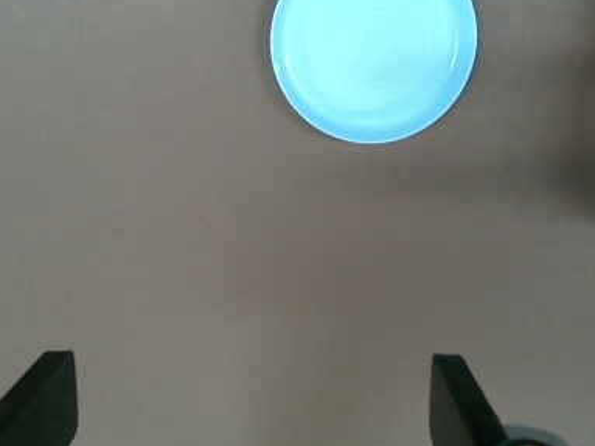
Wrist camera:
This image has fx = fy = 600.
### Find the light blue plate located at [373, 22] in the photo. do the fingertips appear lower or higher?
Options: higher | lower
lower

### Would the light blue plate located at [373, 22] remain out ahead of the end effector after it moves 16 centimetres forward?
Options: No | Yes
Yes

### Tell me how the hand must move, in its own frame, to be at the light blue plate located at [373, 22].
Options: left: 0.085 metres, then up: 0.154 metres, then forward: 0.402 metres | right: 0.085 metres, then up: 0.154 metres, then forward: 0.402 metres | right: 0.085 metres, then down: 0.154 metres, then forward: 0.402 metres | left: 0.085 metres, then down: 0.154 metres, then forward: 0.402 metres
right: 0.085 metres, then up: 0.154 metres, then forward: 0.402 metres

